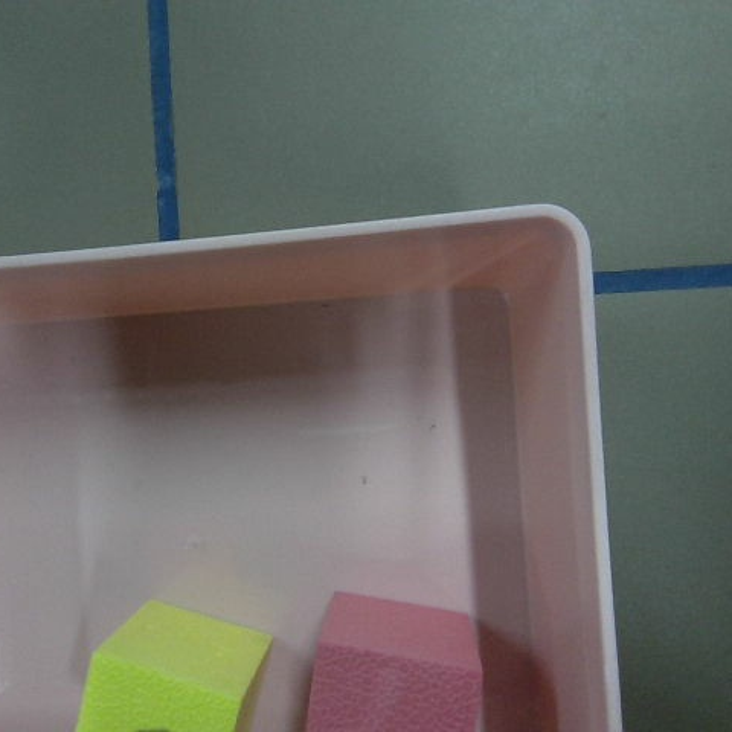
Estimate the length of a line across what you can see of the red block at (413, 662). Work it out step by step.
Physical size ~ 6.1 cm
Edge pixels: (316, 662), (479, 662)
Apparent size = 479 - 316 = 163 px
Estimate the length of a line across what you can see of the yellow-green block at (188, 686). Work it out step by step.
Physical size ~ 6.3 cm
Edge pixels: (91, 659), (246, 702)
Apparent size = sqrt((246 - 91)**2 + (702 - 659)**2) = 161 px
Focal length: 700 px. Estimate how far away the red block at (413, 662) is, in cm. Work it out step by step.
Distance = focal length * physical size / apparent size = 700 * 6.1 / 163 = 26.2 cm
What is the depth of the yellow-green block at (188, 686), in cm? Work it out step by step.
Distance = focal length * physical size / apparent size = 700 * 6.3 / 161 = 27.4 cm
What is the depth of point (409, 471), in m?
0.324
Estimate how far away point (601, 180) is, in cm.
31.9
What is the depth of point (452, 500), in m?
0.321
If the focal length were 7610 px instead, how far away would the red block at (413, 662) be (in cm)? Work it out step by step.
Distance = focal length * physical size / apparent size = 7610 * 6.1 / 163 = 284.8 cm
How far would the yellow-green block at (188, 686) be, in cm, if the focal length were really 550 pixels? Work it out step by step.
Distance = focal length * physical size / apparent size = 550 * 6.3 / 161 = 21.5 cm
